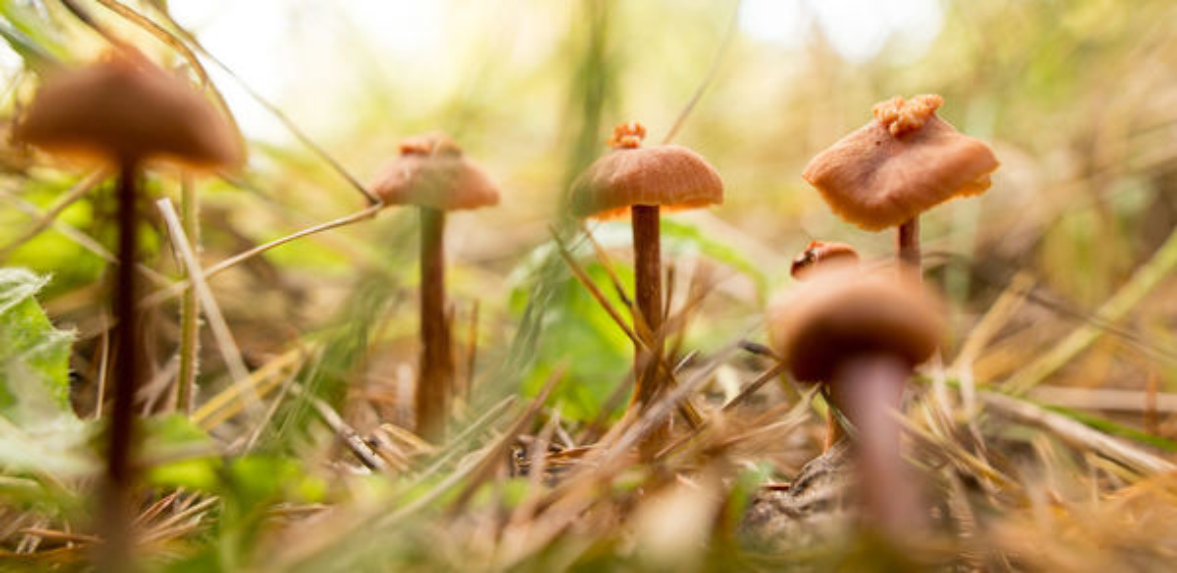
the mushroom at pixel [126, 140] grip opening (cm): 2.8
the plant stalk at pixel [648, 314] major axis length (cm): 5.0
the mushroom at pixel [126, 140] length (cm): 6.2
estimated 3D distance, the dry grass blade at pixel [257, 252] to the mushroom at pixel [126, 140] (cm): 6.3
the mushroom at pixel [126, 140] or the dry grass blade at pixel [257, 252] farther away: dry grass blade
